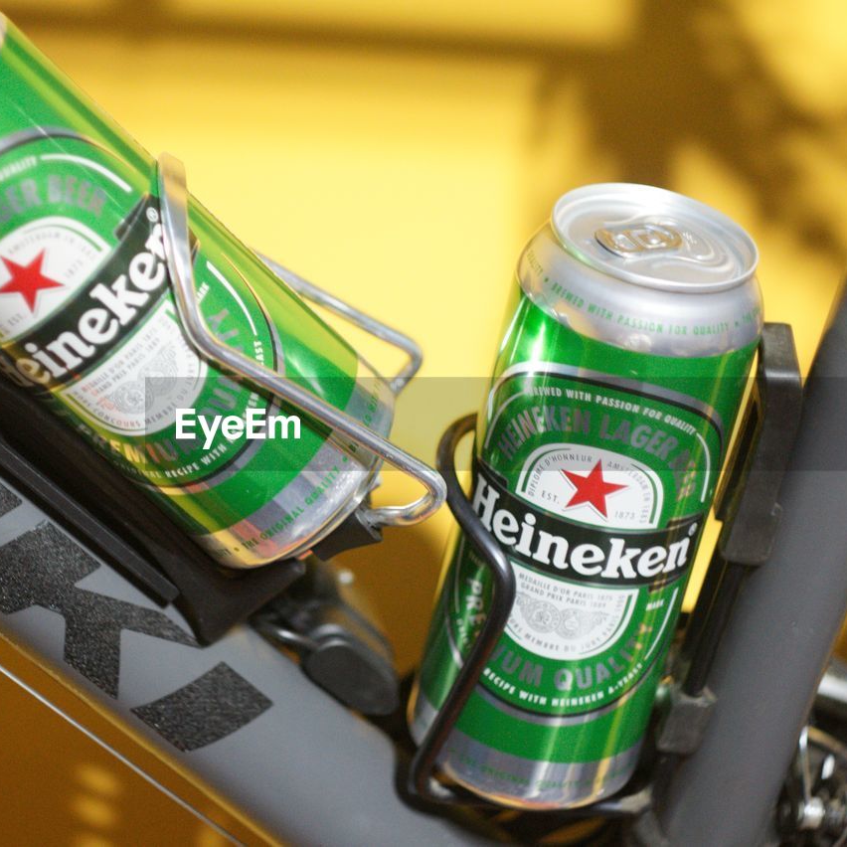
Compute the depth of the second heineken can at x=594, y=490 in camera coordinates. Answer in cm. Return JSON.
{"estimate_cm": 44.6}
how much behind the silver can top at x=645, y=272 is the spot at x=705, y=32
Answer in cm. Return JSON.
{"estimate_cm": 15.3}
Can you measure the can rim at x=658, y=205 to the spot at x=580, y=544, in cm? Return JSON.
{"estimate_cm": 9.6}
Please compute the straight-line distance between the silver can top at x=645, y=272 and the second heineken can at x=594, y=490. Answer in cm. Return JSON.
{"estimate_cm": 5.9}
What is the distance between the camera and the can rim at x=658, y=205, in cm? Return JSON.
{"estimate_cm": 46.6}
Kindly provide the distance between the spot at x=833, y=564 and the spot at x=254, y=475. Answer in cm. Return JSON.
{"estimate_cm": 16.2}
